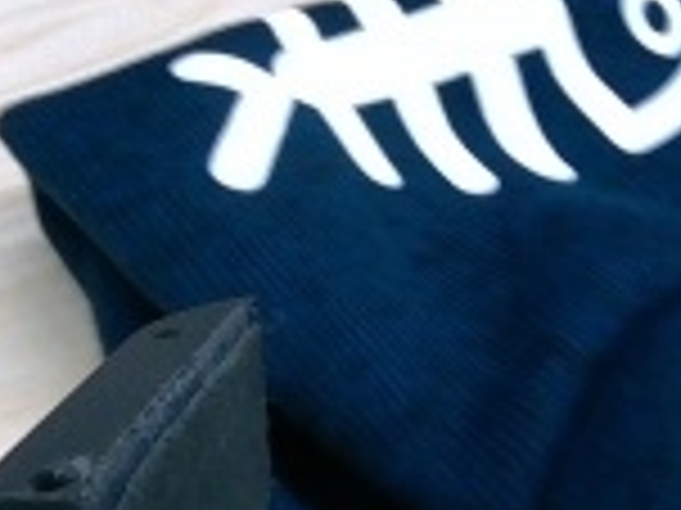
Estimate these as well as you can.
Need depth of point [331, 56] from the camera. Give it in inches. 8.3 inches.
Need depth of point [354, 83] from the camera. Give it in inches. 8.3 inches.
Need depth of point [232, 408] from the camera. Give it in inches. 3.6 inches.
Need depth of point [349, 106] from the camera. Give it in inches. 8.2 inches.
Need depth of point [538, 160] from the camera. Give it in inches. 8.4 inches.
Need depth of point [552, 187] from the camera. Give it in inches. 8.0 inches.
